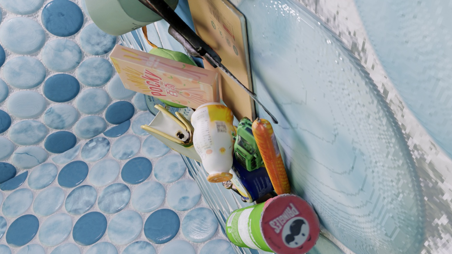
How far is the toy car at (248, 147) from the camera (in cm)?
46.3
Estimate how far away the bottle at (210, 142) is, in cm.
50.4
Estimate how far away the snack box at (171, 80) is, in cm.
52.9
